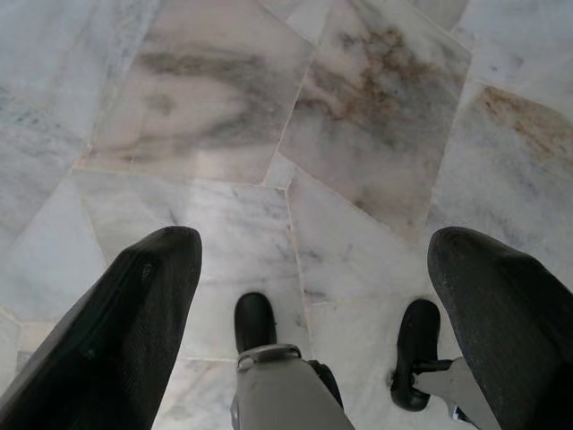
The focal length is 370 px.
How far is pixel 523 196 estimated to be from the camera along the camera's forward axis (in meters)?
0.737

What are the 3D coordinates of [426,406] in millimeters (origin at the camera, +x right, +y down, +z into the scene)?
(255, 353, 670)

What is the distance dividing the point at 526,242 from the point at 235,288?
58.4cm

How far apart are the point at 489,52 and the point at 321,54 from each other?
0.366m

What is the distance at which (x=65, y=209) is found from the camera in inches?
25.36

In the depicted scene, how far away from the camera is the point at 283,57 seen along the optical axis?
71.3 cm

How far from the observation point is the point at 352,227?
0.690 m

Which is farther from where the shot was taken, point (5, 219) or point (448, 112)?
point (448, 112)

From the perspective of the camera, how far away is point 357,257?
2.247 feet

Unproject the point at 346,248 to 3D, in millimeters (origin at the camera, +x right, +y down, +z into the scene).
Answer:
(107, 62, 684)

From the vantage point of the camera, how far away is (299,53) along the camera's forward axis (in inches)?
28.24

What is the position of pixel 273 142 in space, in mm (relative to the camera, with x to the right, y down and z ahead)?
(-30, -138, 691)

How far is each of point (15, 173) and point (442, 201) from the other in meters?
0.793

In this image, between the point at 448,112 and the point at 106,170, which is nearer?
the point at 106,170

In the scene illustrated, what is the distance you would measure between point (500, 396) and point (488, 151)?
0.778m

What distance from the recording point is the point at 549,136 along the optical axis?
0.763 meters

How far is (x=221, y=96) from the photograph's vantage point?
691mm

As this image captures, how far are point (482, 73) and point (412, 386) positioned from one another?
0.638 meters

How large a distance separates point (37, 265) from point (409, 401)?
26.96 inches

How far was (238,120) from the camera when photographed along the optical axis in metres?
0.689
